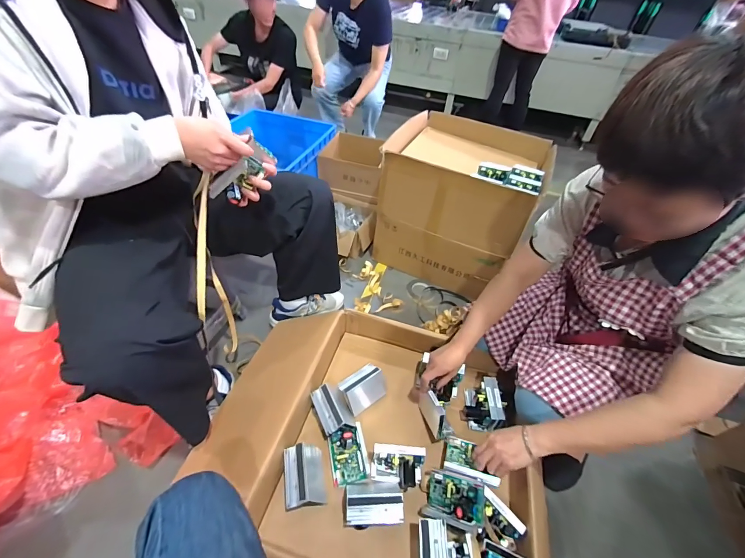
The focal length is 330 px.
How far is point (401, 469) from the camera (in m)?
0.684
